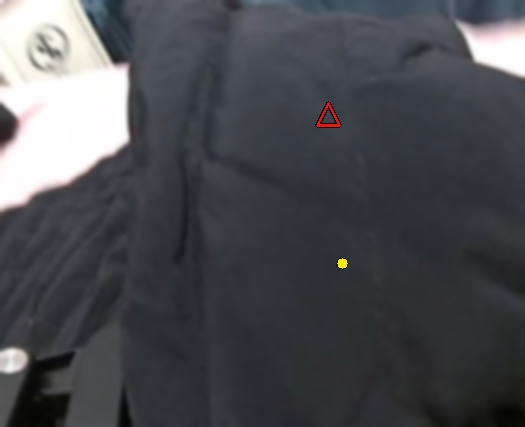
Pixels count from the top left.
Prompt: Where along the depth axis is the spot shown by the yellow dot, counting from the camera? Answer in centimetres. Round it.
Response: Approximately 6 centimetres

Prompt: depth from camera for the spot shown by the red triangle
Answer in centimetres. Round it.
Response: Approximately 7 centimetres

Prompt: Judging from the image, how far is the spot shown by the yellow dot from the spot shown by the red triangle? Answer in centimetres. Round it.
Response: Approximately 3 centimetres

